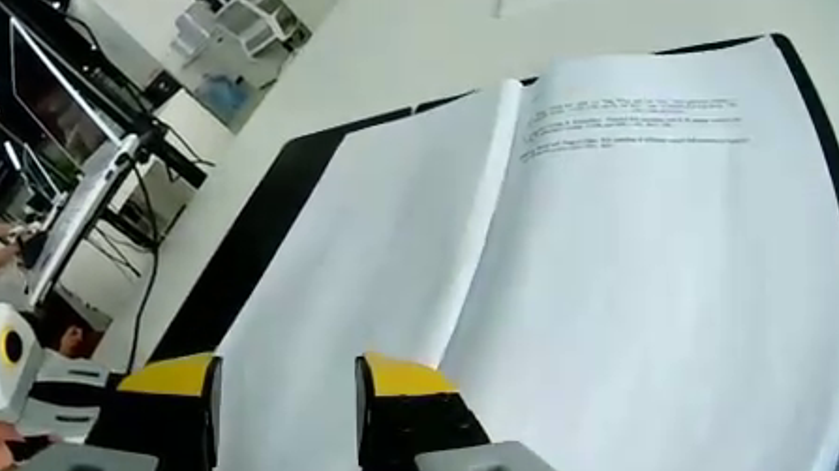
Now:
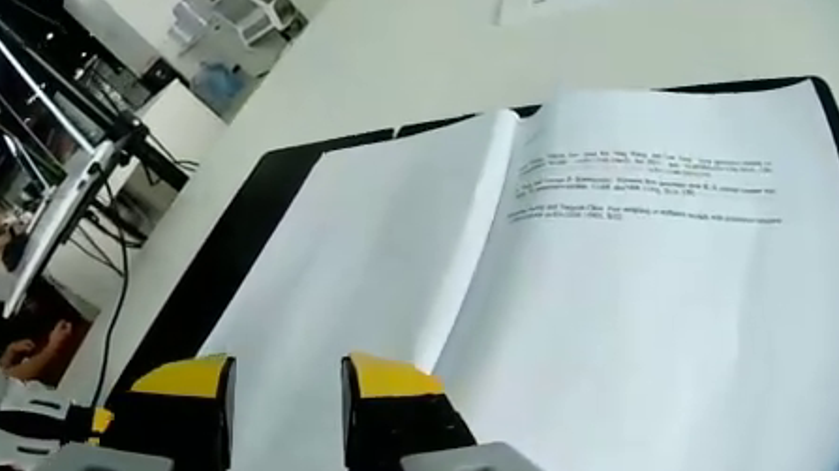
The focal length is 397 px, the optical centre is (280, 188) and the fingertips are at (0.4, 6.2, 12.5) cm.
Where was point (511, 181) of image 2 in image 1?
[519, 137]
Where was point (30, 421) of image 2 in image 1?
[68, 390]
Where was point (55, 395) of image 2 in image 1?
[93, 364]
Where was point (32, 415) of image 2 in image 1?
[70, 385]
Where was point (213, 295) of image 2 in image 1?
[233, 289]
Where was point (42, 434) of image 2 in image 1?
[81, 402]
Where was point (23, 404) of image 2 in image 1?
[60, 374]
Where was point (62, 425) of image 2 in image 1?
[102, 392]
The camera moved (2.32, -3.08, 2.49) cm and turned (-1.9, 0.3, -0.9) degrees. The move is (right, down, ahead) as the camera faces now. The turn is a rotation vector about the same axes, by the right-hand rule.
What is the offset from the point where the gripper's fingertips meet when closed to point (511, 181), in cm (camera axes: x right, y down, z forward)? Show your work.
Same point in image 1: (519, 137)
Lens distortion: too large to triangulate
Estimated depth: about 16.5 cm
Right of the camera: about 10.9 cm
Down from the camera: about -0.4 cm
From the fingertips = (right, down, depth) - fingertips = (10.9, -0.4, 16.5) - (0.4, 6.2, 12.5) = (10.5, -6.6, 4.0) cm
Between the fingers? no
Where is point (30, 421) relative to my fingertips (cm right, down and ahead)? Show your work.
Same point in image 1: (68, 390)
Lens distortion: too large to triangulate
Estimated depth: about 20.4 cm
Right of the camera: about -17.7 cm
Down from the camera: about 16.6 cm
From the fingertips = (right, down, depth) - fingertips = (-17.7, 16.6, 20.4) - (0.4, 6.2, 12.5) = (-18.1, 10.4, 7.9) cm
Between the fingers? no
